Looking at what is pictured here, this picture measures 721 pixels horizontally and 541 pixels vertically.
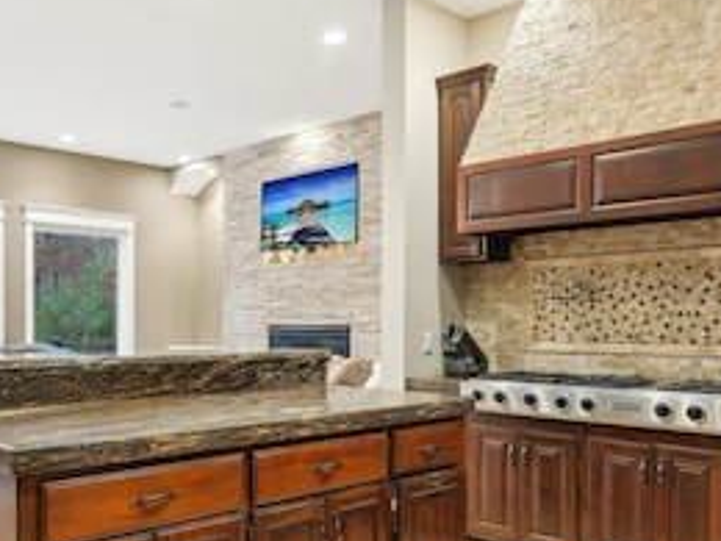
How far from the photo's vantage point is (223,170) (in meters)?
8.82

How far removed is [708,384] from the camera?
394 centimetres

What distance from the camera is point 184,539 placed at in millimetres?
1919

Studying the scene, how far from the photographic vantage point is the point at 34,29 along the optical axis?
487cm

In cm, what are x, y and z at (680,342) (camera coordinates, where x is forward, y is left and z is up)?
(428, -156, -39)

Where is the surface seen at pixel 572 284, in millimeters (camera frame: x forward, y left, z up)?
(4618, -1123, -98)

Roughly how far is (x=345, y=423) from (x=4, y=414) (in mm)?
1040

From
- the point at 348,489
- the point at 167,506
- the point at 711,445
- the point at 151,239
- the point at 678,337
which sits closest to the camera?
the point at 167,506

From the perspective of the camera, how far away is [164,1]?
465 centimetres

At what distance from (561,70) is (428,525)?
8.44ft

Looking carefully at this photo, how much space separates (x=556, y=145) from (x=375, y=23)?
166 centimetres

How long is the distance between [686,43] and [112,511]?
3358 millimetres

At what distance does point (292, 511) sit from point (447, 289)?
8.94 ft

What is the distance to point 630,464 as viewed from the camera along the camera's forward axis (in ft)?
12.2

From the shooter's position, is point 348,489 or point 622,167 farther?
point 622,167

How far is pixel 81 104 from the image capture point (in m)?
6.53

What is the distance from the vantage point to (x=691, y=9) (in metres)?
3.94

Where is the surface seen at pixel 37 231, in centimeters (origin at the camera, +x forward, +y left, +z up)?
(787, 351, 42)

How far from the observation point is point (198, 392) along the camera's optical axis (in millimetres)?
2760

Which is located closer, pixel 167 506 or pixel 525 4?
pixel 167 506

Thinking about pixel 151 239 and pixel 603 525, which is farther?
pixel 151 239

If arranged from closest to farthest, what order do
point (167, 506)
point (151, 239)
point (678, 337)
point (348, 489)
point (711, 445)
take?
point (167, 506) → point (348, 489) → point (711, 445) → point (678, 337) → point (151, 239)

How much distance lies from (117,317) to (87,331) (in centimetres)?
43
